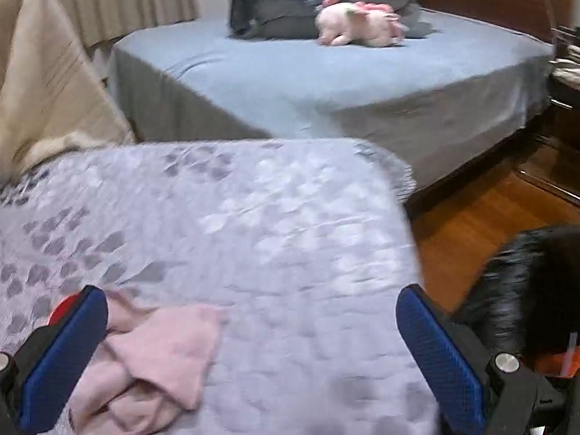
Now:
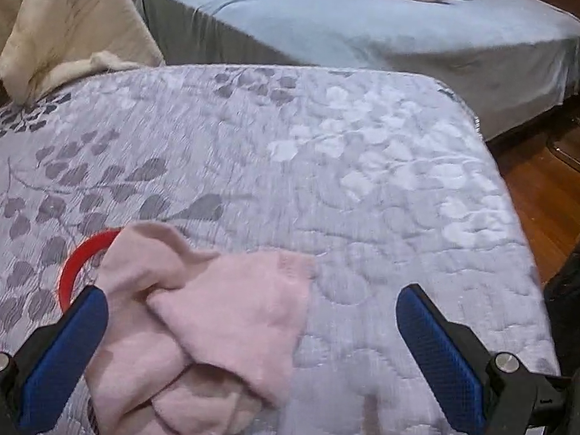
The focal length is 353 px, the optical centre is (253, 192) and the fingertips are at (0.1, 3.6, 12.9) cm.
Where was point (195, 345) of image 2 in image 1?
[132, 367]
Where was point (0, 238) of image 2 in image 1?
out of view
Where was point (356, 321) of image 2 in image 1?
[253, 353]
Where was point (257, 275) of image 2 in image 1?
[181, 322]
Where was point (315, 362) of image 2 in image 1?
[221, 382]
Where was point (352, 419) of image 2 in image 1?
[245, 422]
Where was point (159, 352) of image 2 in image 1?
[112, 371]
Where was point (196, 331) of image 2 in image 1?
[133, 358]
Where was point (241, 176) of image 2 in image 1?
[179, 246]
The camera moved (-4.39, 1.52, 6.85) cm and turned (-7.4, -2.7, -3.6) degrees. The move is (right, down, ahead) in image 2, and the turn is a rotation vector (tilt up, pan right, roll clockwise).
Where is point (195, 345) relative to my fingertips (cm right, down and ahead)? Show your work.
Match in image 1: (132, 367)
Lens distortion: too large to triangulate
Depth ≈ 12.0 cm
Right of the camera ≈ -2.1 cm
Down from the camera ≈ 5.6 cm
From the fingertips = (right, down, depth) - fingertips = (-2.1, 5.6, 12.0) - (0.1, 3.6, 12.9) = (-2.2, 2.0, -0.9) cm
Would closing now pinch that exact spot? maybe
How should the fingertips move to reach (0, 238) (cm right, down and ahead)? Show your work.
Match in image 1: out of view, so can't triangulate
Depth ≈ 20.8 cm
Right of the camera ≈ -18.6 cm
Down from the camera ≈ 3.3 cm
From the fingertips = (right, down, depth) - fingertips = (-18.6, 3.3, 20.8) - (0.1, 3.6, 12.9) = (-18.7, -0.3, 7.9) cm
Would closing now pinch that exact spot? no
